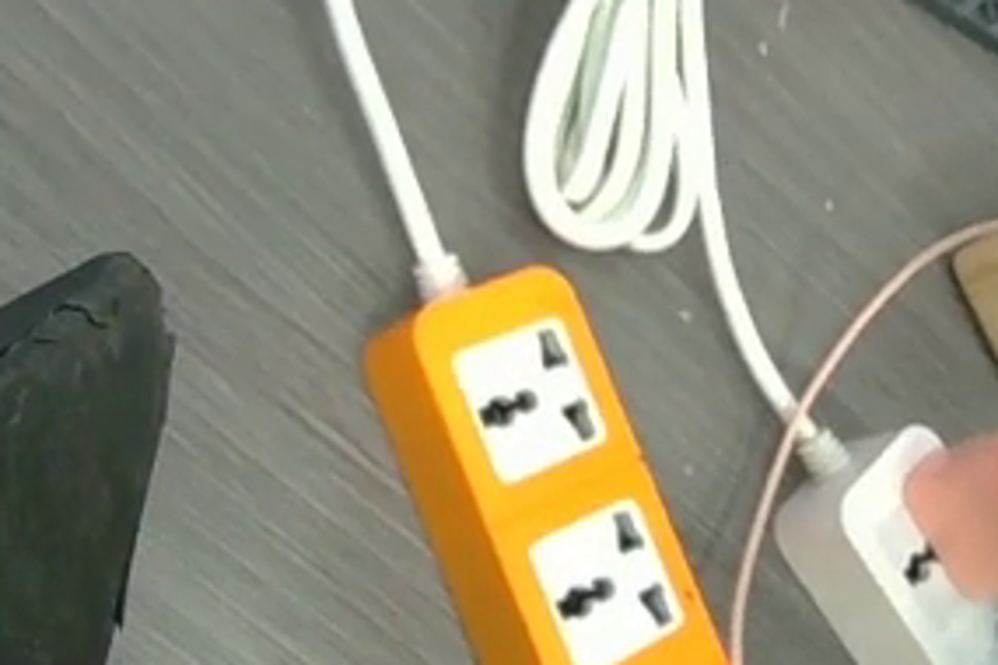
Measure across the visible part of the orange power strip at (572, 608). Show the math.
Real size ≈ 5.7 cm
Opposite edges: (472, 648), (687, 563)
Size in pixels = √((687 − 472)² + (648 − 563)²) = 231 px
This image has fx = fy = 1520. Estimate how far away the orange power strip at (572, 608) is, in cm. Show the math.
Distance from the camera = focal length × real size ÷ size in pixels = 1520 × 5.7 ÷ 231 = 37.5 cm
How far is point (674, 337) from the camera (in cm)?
44.6
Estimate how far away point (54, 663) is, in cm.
12.0
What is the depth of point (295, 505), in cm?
36.8
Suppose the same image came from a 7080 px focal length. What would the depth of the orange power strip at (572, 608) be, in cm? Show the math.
Distance from the camera = focal length × real size ÷ size in pixels = 7080 × 5.7 ÷ 231 = 174.7 cm
